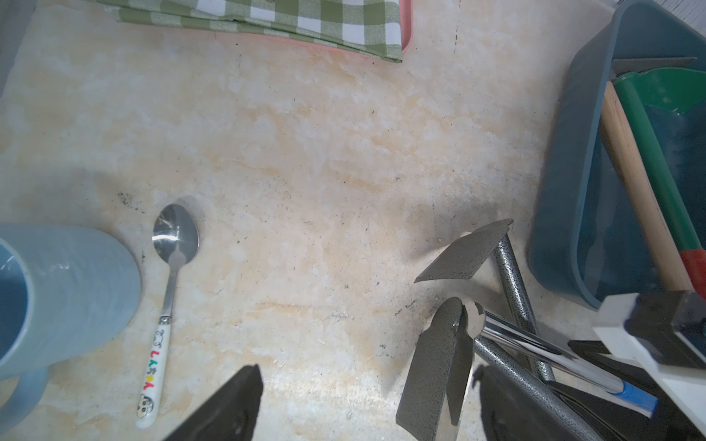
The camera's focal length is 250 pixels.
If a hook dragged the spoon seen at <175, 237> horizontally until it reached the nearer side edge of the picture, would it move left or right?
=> left
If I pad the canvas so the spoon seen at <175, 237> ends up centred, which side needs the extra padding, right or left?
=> left
